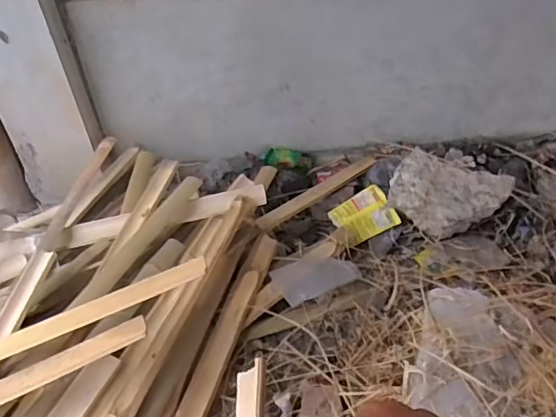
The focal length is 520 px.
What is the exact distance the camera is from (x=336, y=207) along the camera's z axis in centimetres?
109.8

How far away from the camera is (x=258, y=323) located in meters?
0.876

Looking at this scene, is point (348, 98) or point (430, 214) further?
point (348, 98)

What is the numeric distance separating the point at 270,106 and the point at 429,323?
56.9 centimetres

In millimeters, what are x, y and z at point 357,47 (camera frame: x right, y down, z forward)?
(158, -320, 1036)

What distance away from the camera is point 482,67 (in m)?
1.058

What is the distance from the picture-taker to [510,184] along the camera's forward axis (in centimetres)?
103.6

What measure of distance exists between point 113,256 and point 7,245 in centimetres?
20.5

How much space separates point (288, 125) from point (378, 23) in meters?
0.281

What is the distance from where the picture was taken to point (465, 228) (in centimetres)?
102.6

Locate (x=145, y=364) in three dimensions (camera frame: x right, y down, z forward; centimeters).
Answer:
(-18.9, 22.3, 74.5)

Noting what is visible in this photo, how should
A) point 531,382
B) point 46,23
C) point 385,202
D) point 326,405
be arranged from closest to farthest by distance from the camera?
1. point 531,382
2. point 326,405
3. point 46,23
4. point 385,202

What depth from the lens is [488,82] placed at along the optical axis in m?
1.082

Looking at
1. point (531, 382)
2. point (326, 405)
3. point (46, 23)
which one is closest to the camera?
point (531, 382)

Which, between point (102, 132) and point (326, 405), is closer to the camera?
point (326, 405)

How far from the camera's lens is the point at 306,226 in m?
1.126

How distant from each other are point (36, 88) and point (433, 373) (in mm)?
875

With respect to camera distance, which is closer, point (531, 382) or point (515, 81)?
point (531, 382)

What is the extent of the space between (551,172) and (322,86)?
0.496m

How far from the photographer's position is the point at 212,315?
0.850 metres

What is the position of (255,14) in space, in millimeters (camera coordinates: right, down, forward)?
(-43, -371, 997)

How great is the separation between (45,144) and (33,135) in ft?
0.094

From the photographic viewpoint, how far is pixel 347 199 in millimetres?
1097
